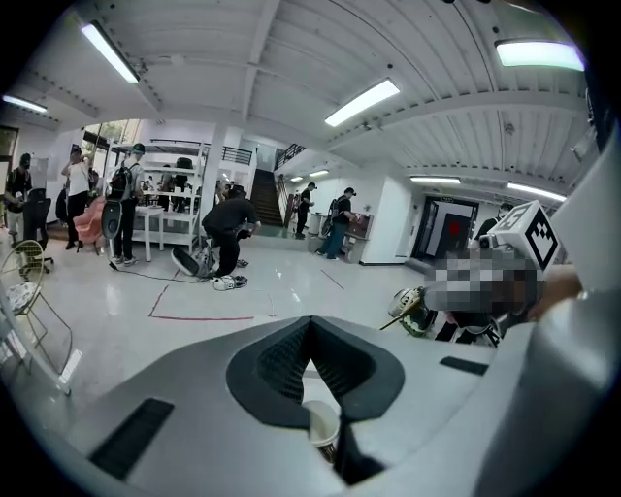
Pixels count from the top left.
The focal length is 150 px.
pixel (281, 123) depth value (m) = 2.7
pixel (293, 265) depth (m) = 2.8
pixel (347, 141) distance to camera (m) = 2.6
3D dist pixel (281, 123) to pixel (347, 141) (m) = 1.5
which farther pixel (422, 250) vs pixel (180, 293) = pixel (422, 250)
